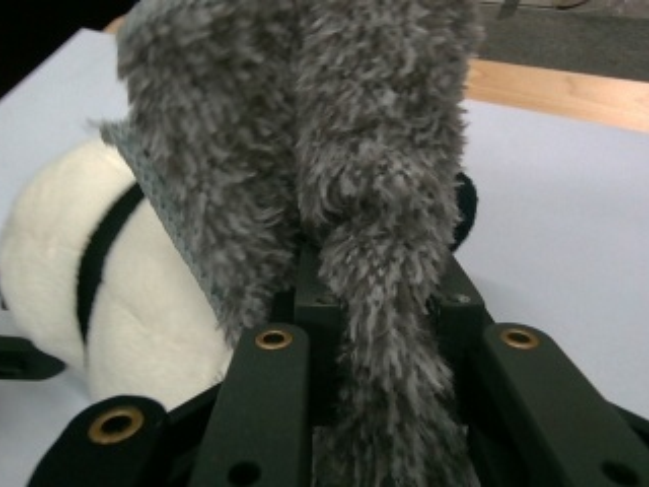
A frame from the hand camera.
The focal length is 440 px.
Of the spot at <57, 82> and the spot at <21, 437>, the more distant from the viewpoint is the spot at <57, 82>.
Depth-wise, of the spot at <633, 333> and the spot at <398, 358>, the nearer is the spot at <398, 358>.
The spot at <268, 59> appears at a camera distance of 89 millimeters.
